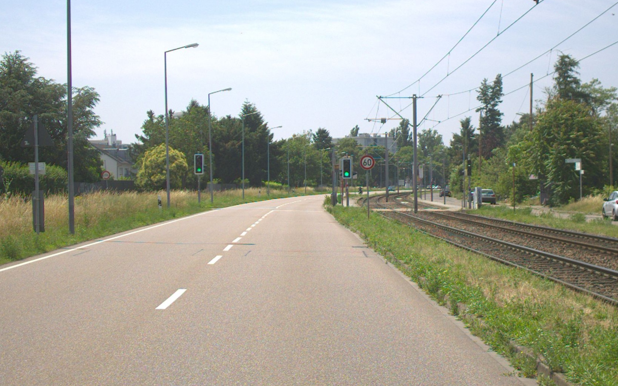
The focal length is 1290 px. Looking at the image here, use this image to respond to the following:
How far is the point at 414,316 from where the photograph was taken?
15.4 m

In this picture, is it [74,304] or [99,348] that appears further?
[74,304]

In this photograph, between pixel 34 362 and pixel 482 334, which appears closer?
pixel 34 362

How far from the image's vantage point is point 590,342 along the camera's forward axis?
11617 millimetres

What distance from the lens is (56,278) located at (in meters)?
20.9

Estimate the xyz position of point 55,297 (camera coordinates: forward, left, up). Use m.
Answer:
(17.61, 3.46, -1.42)

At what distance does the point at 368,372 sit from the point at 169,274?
38.3 feet

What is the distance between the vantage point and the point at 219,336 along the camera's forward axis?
1311 cm

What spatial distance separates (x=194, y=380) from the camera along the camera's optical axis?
1009 cm

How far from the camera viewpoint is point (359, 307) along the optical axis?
16.4m

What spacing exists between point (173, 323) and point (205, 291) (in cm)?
428

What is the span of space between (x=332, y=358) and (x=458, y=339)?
7.10ft

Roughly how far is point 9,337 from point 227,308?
3.64 metres

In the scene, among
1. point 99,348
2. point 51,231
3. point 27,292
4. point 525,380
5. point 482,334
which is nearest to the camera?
point 525,380

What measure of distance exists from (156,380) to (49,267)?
14.6 meters

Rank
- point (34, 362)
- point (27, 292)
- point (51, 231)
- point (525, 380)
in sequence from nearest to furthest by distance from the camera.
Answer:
point (525, 380), point (34, 362), point (27, 292), point (51, 231)

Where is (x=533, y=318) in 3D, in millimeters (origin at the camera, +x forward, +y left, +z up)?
(12868, -2241, -1240)

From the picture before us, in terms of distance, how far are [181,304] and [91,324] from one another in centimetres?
256

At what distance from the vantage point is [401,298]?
1779 centimetres

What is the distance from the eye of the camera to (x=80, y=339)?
12.8m

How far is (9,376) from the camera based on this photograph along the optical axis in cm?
1033

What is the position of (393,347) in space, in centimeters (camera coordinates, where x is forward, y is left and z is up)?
(1242, -81, -148)

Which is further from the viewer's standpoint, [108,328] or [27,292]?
[27,292]
